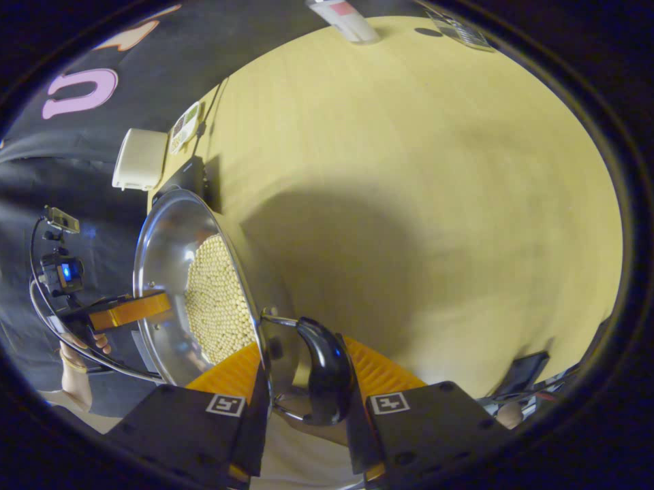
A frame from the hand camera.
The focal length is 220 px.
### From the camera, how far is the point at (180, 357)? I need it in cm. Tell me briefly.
The point at (180, 357) is at a depth of 22.4 cm.

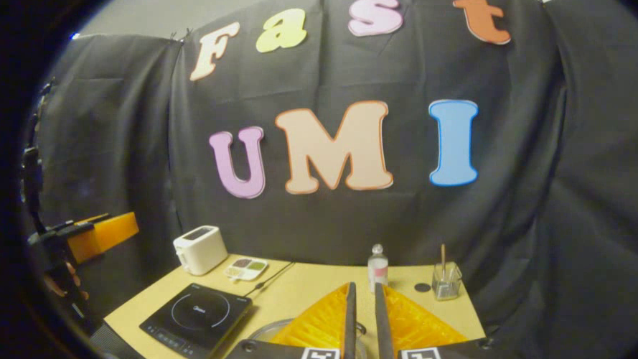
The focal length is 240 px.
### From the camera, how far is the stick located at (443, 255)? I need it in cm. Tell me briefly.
The stick located at (443, 255) is at a depth of 62.0 cm.

